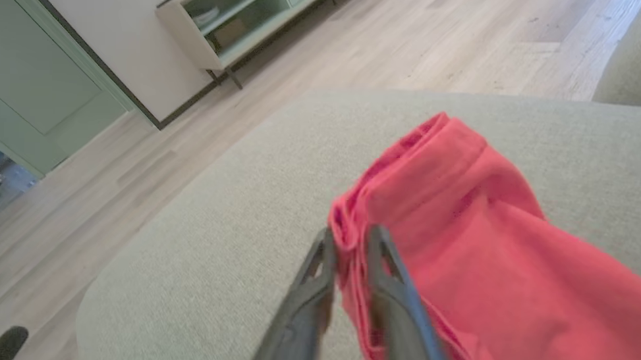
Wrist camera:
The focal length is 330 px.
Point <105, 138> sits 99.8 inches from the camera.
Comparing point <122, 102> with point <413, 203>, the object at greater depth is point <122, 102>.
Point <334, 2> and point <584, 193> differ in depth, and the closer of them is point <584, 193>.
